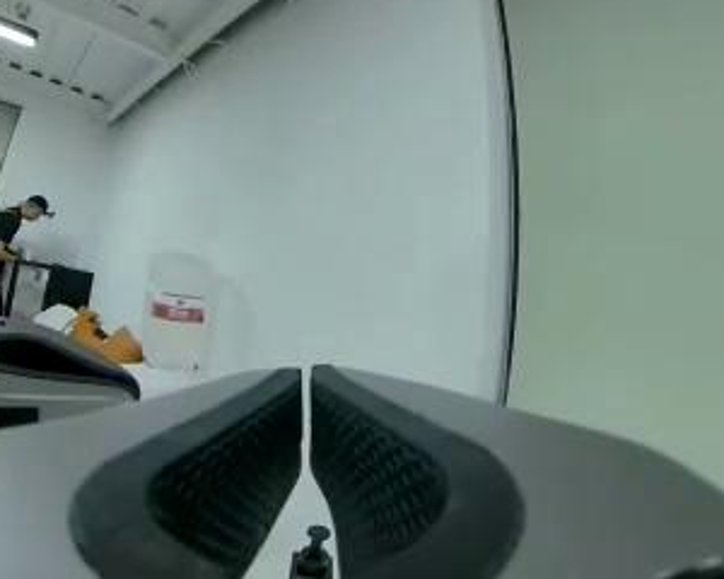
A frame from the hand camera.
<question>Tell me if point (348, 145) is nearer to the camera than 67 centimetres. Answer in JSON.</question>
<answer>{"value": false}</answer>
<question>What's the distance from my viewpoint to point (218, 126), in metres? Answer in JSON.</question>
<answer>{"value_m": 1.676}</answer>
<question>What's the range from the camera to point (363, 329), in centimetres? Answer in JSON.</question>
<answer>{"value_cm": 102.7}</answer>
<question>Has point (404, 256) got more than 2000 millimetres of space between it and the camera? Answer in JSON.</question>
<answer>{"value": false}</answer>
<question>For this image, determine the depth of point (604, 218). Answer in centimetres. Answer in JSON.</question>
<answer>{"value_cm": 82.0}</answer>
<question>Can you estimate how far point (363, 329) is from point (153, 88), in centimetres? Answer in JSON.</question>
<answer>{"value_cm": 307.7}</answer>
